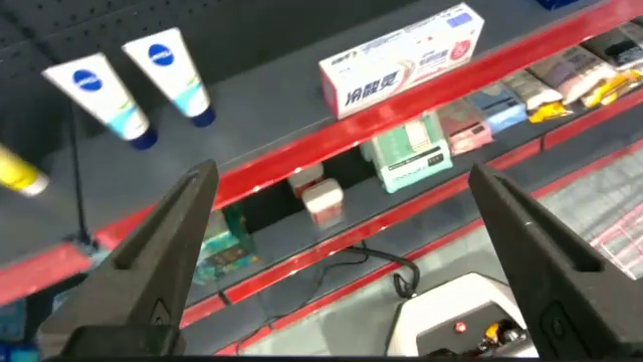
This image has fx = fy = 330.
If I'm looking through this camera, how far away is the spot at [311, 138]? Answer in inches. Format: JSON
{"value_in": 15.6}
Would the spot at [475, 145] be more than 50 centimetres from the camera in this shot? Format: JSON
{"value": true}
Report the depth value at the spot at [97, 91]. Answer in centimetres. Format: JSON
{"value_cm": 33.4}
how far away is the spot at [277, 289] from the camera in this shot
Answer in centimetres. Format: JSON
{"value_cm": 106.1}
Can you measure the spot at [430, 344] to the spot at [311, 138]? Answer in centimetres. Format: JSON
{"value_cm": 80.1}
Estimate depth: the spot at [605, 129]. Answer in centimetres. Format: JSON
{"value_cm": 123.2}
